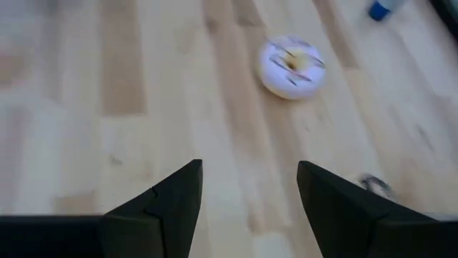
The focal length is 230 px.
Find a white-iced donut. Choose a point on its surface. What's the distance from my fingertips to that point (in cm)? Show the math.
Where the fingertips would meet: at (251, 170), depth ≈ 10.9 cm
White-iced donut: at (291, 71), depth ≈ 27.1 cm
Ahead = object depth − fingertip depth = 27.1 − 10.9 = 16.2 cm
Right of the fingertips ≈ 6.3 cm
Down from the fingertips ≈ -8.8 cm
Straight-line distance = √(ahead² + right² + down²) = √(16.2² + 6.3² + (-8.8)²) = 19.5 cm
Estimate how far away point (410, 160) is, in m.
0.288
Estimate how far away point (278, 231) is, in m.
0.235
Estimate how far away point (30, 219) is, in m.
0.035
